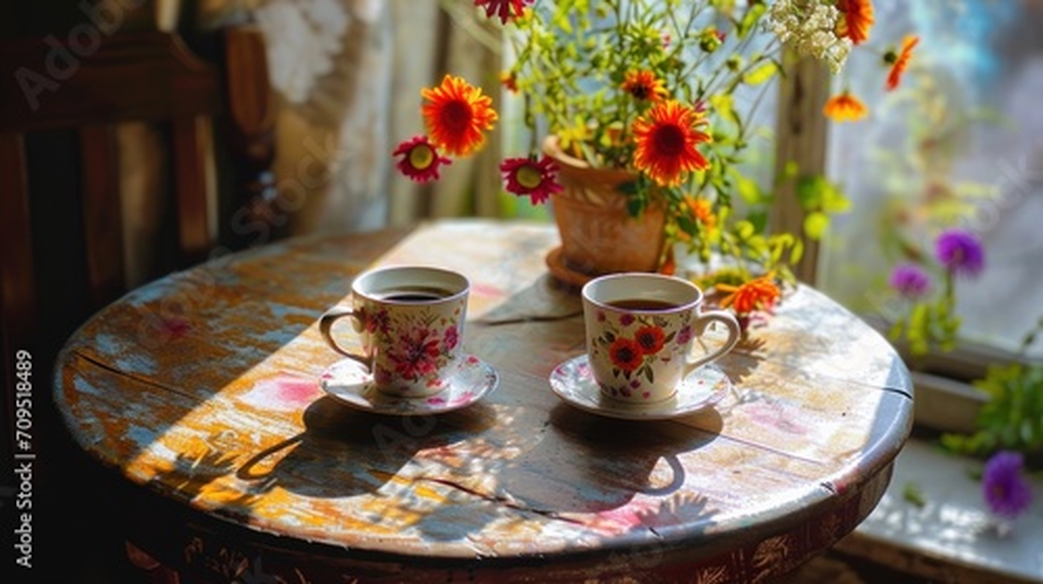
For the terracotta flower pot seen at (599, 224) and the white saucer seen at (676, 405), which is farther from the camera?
terracotta flower pot
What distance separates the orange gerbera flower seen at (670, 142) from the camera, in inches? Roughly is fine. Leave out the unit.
62
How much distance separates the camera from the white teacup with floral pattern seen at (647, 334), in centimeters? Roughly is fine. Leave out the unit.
152
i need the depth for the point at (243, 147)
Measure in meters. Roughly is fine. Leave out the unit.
2.15
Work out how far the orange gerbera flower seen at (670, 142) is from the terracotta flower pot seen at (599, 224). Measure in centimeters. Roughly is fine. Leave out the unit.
23
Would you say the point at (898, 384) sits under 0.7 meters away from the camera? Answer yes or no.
No.
